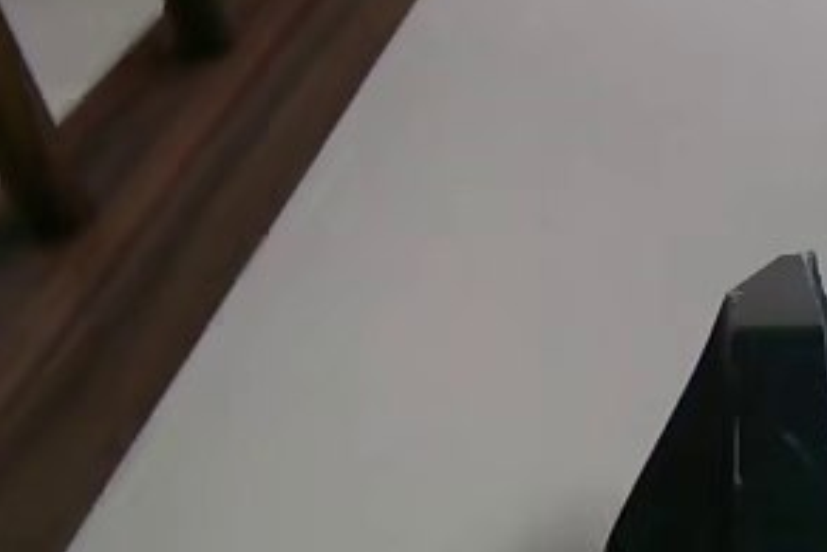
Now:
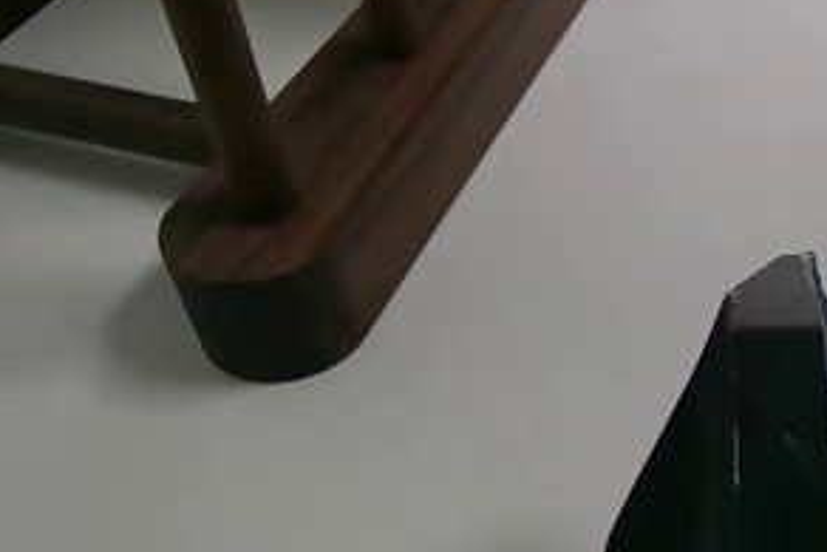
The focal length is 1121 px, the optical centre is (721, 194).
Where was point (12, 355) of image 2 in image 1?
out of view
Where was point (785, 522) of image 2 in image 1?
on the gripper
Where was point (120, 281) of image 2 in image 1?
out of view
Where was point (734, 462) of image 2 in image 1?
on the gripper
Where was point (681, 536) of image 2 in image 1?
on the gripper
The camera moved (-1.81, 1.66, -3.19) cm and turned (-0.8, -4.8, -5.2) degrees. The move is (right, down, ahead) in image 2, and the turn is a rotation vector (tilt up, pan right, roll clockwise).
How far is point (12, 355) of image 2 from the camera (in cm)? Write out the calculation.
Same point in image 1: out of view, so can't triangulate
Depth by eye ≈ 15.5 cm
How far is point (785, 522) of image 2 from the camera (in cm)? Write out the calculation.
Same point in image 1: it moves with the camera, so can't triangulate
Depth by eye ≈ 6.3 cm
